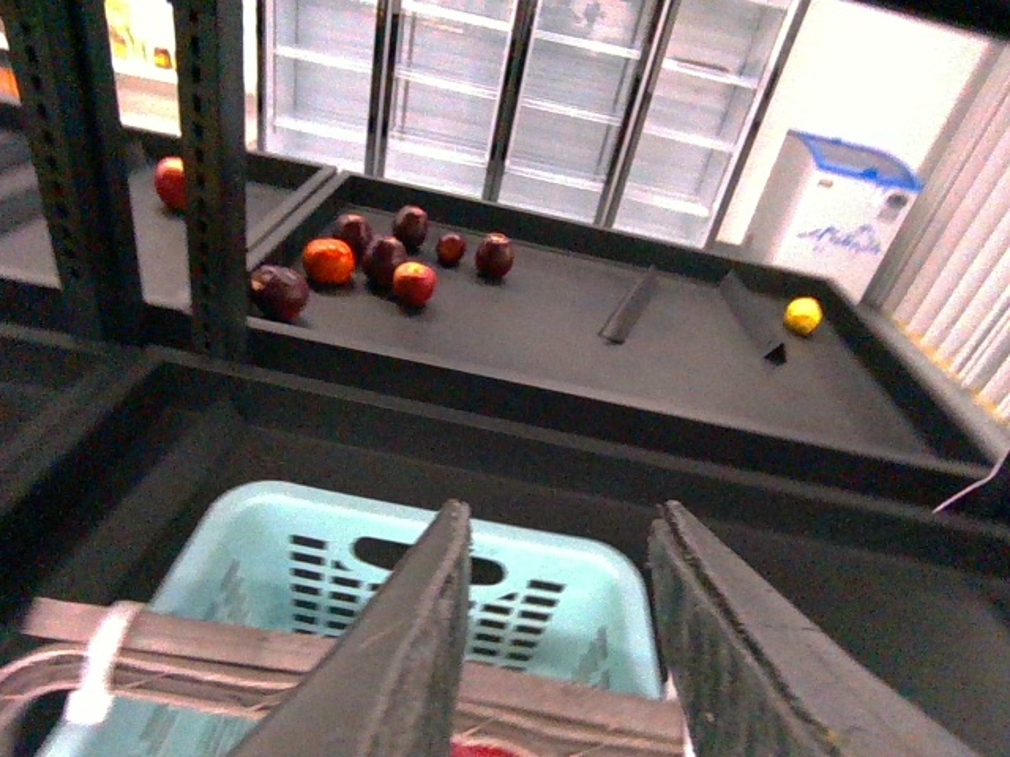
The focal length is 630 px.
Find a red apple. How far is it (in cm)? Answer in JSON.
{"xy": [450, 248], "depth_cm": 126.5}
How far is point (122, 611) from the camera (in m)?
0.211
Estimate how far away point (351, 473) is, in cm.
70.9
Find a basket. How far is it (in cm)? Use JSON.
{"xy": [281, 555], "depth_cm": 42.9}
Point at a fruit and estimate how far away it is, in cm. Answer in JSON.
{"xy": [327, 259], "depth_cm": 107.1}
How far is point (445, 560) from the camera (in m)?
0.082
